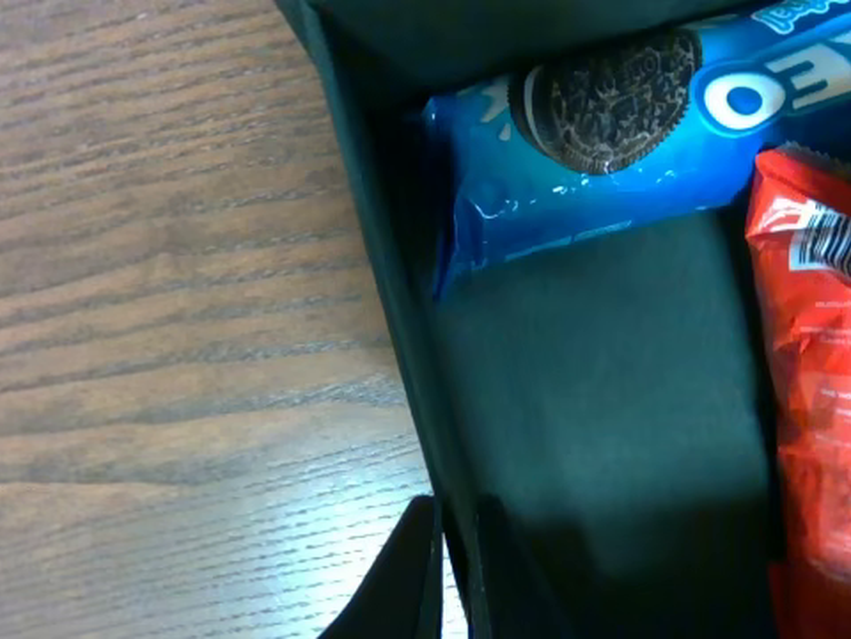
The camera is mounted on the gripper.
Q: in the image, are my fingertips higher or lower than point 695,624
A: higher
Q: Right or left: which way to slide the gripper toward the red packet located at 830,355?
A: right
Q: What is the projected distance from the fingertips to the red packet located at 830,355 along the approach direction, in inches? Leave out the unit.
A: 1.6
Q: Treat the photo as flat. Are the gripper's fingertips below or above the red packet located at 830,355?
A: below
